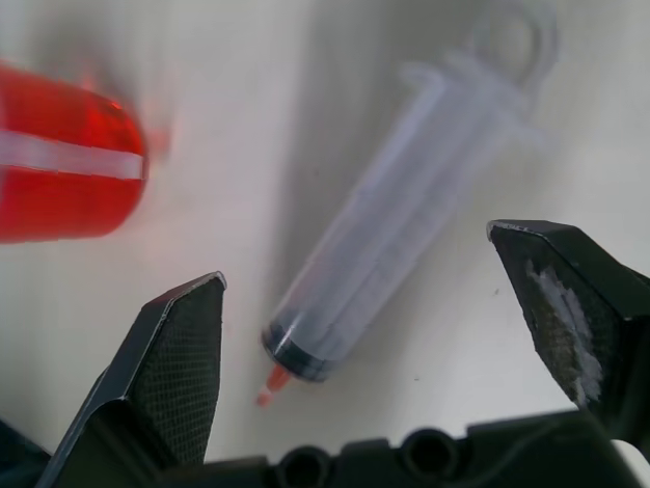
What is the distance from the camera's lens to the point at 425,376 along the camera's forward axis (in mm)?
170

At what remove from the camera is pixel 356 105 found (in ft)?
0.584

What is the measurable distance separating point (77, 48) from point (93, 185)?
97mm

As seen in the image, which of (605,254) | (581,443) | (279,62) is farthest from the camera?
(279,62)

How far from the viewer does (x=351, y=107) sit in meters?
0.179

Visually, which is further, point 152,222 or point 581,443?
point 152,222

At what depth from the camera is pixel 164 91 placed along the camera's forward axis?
218mm

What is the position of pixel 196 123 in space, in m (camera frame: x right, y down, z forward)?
(-0.066, -0.063, 0.211)

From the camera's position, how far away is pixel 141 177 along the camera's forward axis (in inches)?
8.86

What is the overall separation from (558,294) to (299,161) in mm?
134

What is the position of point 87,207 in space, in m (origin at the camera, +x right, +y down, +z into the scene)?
(-0.122, -0.019, 0.208)

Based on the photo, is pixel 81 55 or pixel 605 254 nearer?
pixel 605 254

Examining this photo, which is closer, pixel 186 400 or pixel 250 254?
pixel 186 400

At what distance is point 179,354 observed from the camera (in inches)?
2.94

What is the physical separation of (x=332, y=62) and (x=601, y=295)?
15.4 centimetres

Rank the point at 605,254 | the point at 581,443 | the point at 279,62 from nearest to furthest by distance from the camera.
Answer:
the point at 581,443
the point at 605,254
the point at 279,62

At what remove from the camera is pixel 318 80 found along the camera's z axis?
0.185 m

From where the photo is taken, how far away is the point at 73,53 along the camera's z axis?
23.8 cm

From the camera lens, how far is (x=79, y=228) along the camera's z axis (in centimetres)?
21.6

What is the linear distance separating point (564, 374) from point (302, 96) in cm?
15.5

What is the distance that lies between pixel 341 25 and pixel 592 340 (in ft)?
0.540

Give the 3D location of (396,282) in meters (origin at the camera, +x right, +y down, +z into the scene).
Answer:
(0.029, 0.016, 0.170)

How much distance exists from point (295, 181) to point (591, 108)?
0.118 m
